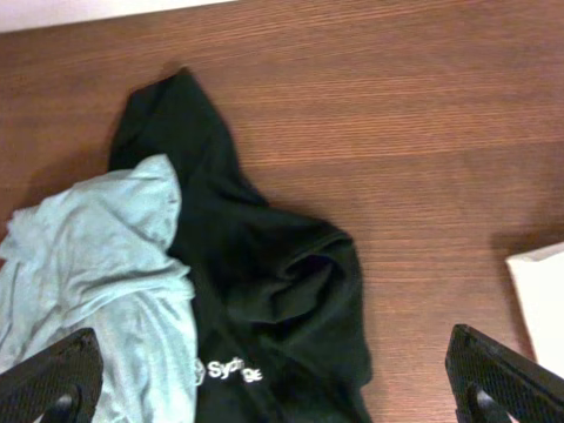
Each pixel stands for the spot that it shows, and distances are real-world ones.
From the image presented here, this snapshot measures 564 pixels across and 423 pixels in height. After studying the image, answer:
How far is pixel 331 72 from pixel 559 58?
0.590 ft

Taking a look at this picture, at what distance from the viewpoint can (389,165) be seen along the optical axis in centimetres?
31.2

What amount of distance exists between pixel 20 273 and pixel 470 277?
38.0cm

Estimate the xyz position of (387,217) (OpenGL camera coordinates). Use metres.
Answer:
(0.085, -0.005, -0.310)

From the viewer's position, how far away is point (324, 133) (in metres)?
0.318

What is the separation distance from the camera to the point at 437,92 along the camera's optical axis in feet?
1.019

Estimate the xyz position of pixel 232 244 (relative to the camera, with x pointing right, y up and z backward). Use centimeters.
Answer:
(-4.1, -2.7, -30.9)

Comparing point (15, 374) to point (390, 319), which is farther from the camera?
point (390, 319)

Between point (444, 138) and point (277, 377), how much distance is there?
9.06 inches

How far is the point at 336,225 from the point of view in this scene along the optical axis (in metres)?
0.314

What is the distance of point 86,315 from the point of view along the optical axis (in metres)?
0.300

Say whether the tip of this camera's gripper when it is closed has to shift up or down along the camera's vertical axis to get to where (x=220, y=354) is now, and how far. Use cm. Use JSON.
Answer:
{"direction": "down", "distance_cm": 8.0}

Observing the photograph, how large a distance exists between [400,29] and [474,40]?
0.196 feet

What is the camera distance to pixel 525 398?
0.221ft

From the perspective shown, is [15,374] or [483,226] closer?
[15,374]

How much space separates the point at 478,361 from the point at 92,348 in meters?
0.088

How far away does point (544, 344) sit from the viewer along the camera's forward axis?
0.961 feet

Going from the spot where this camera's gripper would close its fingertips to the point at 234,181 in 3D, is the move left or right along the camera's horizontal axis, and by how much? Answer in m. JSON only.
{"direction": "left", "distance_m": 0.037}

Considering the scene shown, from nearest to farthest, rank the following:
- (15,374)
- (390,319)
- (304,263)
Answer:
(15,374)
(304,263)
(390,319)

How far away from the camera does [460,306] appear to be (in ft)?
0.990

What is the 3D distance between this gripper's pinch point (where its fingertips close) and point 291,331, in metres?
0.193

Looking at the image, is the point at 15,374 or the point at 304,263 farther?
the point at 304,263

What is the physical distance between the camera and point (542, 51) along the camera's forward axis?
0.998ft

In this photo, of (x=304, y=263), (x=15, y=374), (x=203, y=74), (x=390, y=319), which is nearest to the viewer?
(x=15, y=374)

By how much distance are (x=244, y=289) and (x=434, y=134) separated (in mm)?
194

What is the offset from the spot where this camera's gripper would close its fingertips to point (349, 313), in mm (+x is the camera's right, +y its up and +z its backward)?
(53, -43, -194)

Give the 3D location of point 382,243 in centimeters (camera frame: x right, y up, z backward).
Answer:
(8.1, -2.6, -31.0)
